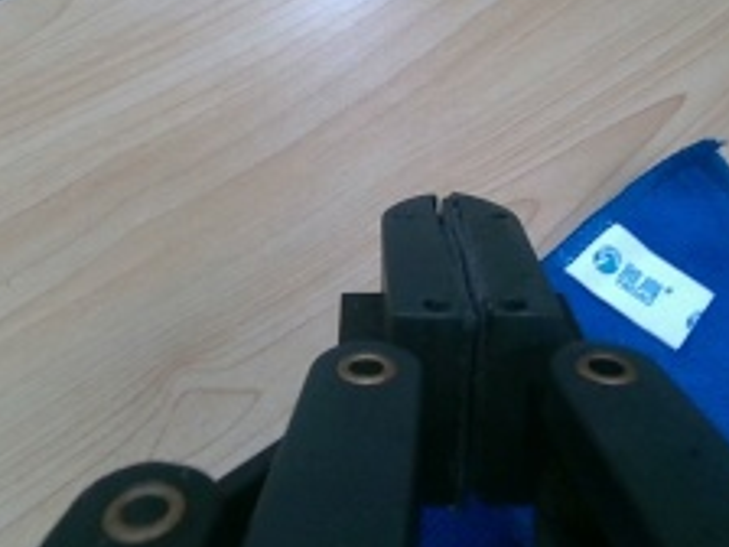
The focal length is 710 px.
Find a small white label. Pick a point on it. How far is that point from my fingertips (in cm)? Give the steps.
Where the fingertips would meet: pixel (432, 261), depth ≈ 11.4 cm
Small white label: pixel (616, 268), depth ≈ 19.8 cm
Forward = object depth - fingertip depth = 19.8 - 11.4 = 8.4 cm
Right of the fingertips ≈ 5.9 cm
Down from the fingertips ≈ 0.8 cm
Straight-line distance = √(forward² + right² + down²) = √(8.4² + 5.9² + 0.8²) = 10.3 cm
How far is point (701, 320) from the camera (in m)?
0.191
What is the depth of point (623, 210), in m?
0.208
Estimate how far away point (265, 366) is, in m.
0.184
